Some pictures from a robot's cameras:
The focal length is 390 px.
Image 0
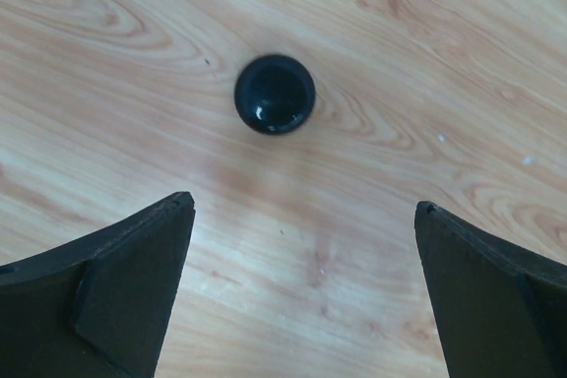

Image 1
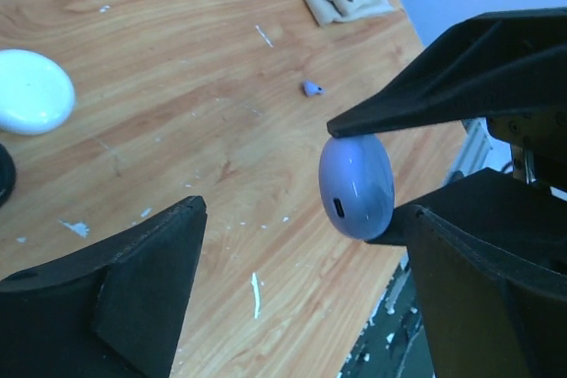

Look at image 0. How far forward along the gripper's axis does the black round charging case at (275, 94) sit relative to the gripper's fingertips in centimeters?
About 9.3 cm along the axis.
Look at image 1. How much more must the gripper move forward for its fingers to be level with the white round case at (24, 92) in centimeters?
Around 7.7 cm to go.
